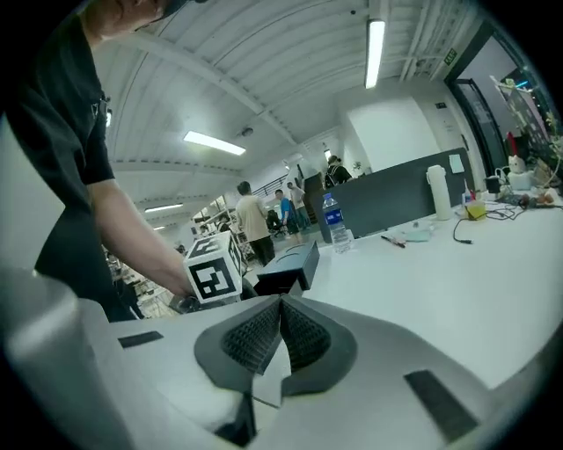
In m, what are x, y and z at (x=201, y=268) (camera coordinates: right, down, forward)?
(-0.105, 0.054, 0.155)

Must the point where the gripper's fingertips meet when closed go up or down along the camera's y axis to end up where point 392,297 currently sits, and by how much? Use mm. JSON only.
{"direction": "down", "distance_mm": 79}

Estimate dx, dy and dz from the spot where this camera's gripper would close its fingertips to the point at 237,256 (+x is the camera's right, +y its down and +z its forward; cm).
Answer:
(-6.2, -0.9, 8.8)

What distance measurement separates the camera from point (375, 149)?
1.85 m

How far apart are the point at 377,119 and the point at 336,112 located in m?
1.10

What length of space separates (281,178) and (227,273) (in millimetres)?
3996

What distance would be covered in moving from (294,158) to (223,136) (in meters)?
2.26

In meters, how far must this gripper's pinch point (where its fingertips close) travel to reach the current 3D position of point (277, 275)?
0.26

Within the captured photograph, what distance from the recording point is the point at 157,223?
3.59 meters

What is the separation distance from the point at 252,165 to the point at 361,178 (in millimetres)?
3974

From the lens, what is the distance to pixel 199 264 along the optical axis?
0.15 m

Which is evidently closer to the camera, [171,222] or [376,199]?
[376,199]

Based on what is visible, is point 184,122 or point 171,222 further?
point 171,222

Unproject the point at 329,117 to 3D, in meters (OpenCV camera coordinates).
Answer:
(1.122, -2.614, 2.520)

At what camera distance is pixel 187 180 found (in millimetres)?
3027

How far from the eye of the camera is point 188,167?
2.51 metres

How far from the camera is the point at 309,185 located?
13.305 feet

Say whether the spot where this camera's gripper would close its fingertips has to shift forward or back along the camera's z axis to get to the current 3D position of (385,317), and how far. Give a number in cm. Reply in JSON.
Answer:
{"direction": "forward", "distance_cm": 5.2}

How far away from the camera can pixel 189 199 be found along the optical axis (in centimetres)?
394.5

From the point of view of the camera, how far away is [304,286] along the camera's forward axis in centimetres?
33.2

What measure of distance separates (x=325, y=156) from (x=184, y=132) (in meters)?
3.84

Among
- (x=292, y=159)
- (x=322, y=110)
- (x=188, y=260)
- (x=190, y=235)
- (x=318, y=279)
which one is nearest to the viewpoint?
(x=188, y=260)

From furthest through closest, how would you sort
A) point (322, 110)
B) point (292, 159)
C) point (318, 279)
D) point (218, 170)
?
point (292, 159) → point (218, 170) → point (322, 110) → point (318, 279)

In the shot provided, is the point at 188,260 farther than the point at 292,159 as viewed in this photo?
No

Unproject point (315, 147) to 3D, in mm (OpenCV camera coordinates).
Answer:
(1024, -2472, 3665)

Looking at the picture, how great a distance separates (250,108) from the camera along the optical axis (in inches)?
66.65

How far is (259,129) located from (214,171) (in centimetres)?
166.4
